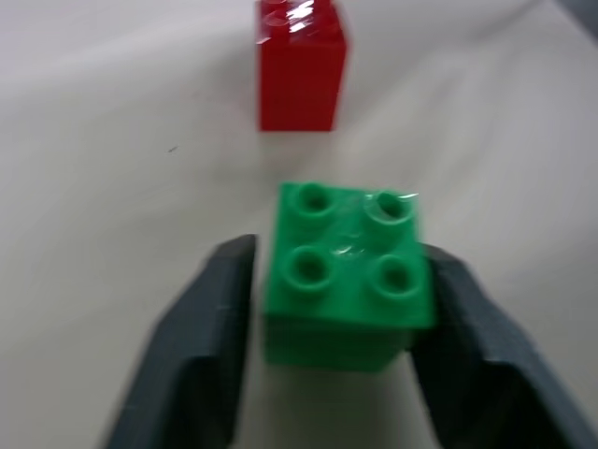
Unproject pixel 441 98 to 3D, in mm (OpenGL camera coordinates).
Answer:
(66, 59, -170)

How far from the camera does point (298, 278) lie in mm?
75

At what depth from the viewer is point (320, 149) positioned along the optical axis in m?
0.149

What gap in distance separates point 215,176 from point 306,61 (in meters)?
0.053

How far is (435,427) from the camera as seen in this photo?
7.1cm

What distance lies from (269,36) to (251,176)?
49mm

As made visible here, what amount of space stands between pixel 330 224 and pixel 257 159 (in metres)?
0.071

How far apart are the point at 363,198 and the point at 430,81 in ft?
0.397

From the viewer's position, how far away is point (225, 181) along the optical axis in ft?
0.450

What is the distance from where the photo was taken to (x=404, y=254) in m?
0.078

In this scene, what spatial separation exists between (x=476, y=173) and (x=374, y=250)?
0.086 metres

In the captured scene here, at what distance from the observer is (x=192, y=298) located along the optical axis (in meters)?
0.068

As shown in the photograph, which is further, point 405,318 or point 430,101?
point 430,101

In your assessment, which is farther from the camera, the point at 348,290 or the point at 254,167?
the point at 254,167

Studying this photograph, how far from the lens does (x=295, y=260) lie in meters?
0.074

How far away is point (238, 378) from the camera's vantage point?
7.2cm

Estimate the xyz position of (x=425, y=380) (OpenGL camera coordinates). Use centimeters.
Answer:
(2.6, -3.2, -7.6)

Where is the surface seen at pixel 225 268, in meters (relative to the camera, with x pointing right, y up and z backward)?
(-0.015, -0.009, -0.077)

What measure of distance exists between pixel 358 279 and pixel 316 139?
3.53 inches

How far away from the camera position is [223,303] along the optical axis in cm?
6.7

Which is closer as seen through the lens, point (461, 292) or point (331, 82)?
point (461, 292)
